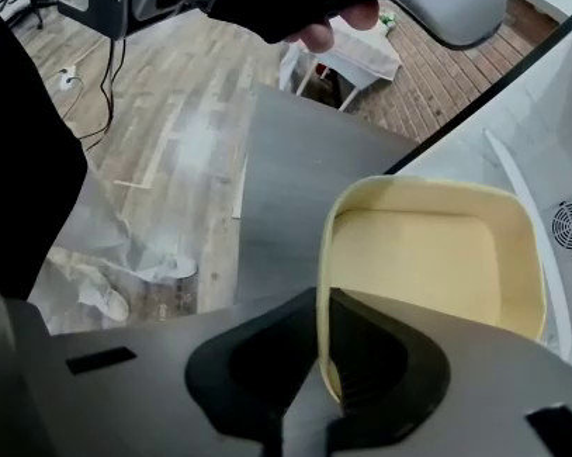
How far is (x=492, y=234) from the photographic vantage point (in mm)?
121

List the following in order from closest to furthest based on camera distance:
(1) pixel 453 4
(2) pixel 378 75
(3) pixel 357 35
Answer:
(1) pixel 453 4
(3) pixel 357 35
(2) pixel 378 75

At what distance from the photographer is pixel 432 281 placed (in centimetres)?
13.1

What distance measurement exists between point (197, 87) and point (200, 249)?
3.641 feet

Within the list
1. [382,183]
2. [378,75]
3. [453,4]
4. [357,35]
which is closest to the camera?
[453,4]

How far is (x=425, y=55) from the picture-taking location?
742mm

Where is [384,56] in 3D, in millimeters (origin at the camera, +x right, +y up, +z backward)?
(538, 986, -874)

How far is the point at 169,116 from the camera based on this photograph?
1151 mm

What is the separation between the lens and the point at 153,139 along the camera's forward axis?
3.562 feet

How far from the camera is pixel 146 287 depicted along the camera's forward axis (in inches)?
35.66

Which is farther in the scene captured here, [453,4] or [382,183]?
[382,183]

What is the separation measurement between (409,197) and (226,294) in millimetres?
1014

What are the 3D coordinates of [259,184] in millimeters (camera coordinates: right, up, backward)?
(-48, 75, -369)

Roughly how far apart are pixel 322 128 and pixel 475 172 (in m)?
0.369

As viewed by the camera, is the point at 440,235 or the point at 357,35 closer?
the point at 440,235

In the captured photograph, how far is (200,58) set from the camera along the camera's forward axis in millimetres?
1351

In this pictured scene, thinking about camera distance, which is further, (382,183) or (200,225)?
(200,225)

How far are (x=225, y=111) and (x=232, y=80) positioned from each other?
1.167 ft

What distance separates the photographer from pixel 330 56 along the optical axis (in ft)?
3.101

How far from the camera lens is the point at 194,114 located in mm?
1211

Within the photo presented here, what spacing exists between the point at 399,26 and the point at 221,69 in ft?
4.612

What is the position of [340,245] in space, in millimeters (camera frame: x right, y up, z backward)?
(36, -12, -138)

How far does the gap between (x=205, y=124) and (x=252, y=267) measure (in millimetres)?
1216
